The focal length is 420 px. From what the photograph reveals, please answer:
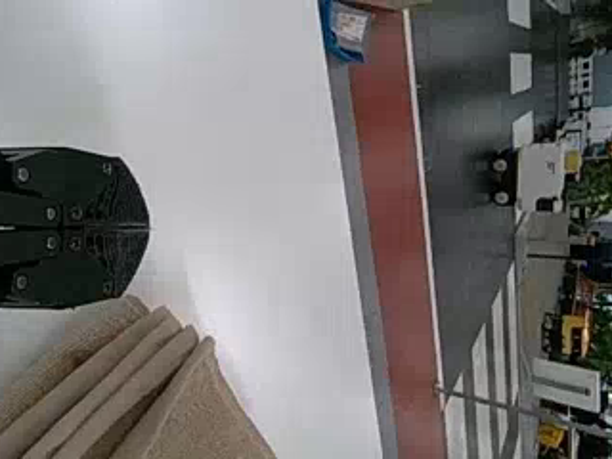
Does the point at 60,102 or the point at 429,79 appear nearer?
the point at 60,102

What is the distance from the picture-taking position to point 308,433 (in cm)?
45.8

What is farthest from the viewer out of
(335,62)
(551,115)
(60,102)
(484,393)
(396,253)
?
(551,115)

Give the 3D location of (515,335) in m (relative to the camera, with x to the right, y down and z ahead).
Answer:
(3.116, 1.585, 6.296)

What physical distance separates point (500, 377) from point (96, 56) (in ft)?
20.616

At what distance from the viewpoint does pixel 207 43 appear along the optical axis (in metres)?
0.327

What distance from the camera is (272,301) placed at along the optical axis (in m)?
0.403

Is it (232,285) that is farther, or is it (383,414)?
(383,414)

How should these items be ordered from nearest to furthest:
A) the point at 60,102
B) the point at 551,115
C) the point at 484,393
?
1. the point at 60,102
2. the point at 484,393
3. the point at 551,115

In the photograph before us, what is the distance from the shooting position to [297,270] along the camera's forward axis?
43.3 cm

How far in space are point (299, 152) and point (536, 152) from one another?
16.117 ft

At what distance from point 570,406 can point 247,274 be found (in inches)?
341.07

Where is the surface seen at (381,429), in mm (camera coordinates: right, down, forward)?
(463, 1233, 2570)

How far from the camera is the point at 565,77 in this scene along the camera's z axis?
37.696 ft

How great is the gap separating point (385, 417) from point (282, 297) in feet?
8.222

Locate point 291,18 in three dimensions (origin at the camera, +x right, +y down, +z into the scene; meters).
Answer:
(-0.015, -0.211, 0.410)

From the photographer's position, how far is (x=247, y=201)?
372 millimetres

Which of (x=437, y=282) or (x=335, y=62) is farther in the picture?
(x=437, y=282)

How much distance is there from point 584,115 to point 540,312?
7.497m

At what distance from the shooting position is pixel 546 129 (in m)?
9.024

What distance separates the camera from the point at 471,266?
13.999 feet

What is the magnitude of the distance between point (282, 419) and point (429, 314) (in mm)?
3019

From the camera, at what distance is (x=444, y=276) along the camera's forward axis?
3.561 metres
